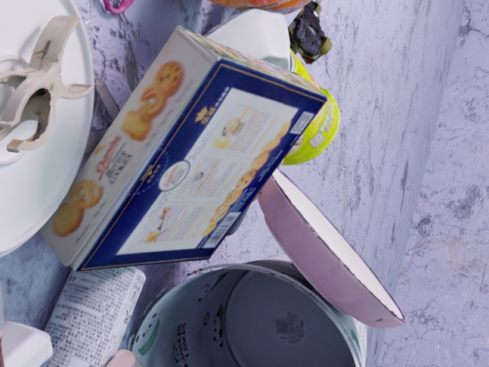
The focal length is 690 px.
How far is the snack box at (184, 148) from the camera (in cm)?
52.7
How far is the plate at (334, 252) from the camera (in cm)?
65.5
